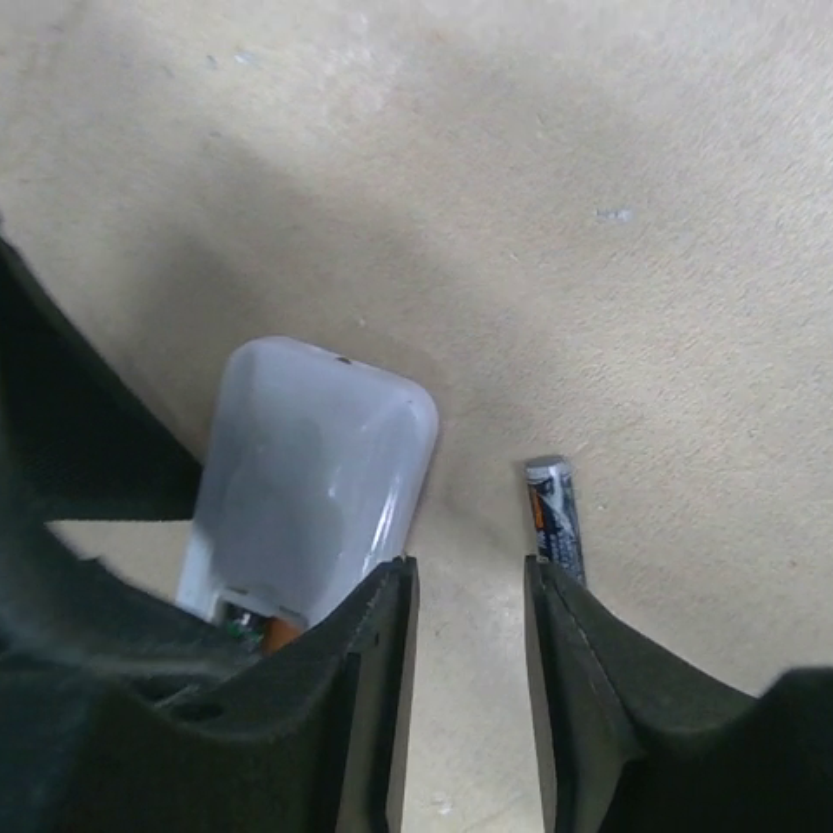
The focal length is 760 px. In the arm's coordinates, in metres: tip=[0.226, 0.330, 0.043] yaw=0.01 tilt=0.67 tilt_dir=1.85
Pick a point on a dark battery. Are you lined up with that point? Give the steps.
Dark battery: at (545, 469)
Spot straight below the gripper: (499, 515)
Error right in the picture: about 0.011 m
Error up in the picture: about 0.012 m
Picture right, in the arm's axes = (cos(yaw), sin(yaw)) = (cos(0.01), sin(0.01)) = (1.000, 0.010)
Picture up, in the arm's axes = (-sin(yaw), cos(yaw)) = (-0.010, 1.000)
Move = error right * picture right + error up * picture up = 0.011 * (1.000, 0.010) + 0.012 * (-0.010, 1.000) = (0.011, 0.012) m
Target = tip + move = (0.226, 0.330) + (0.011, 0.012) = (0.237, 0.342) m
Distance to move = sqrt(0.011^2 + 0.012^2) = 0.016 m
Lined up (within 0.02 m)? 0.016 < 0.02, so yes
